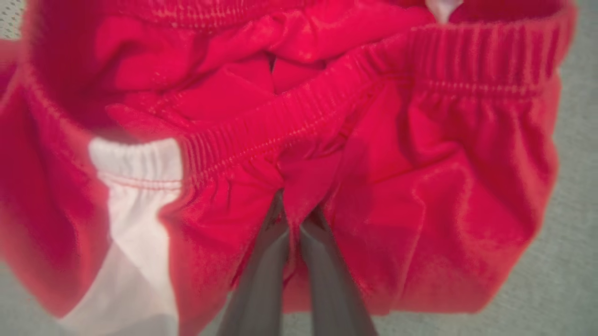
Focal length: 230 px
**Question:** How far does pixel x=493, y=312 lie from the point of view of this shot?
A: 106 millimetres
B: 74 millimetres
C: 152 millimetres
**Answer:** A

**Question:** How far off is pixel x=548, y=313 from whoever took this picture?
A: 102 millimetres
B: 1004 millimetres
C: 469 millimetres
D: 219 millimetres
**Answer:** A

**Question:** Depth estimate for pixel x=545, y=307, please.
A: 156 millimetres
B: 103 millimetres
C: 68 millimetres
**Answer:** B

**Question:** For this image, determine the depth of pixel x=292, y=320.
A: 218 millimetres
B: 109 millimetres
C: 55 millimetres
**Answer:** B

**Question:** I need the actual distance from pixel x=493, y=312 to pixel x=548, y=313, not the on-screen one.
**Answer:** 27 millimetres

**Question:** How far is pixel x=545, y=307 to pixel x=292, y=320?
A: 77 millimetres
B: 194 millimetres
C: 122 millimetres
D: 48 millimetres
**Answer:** C

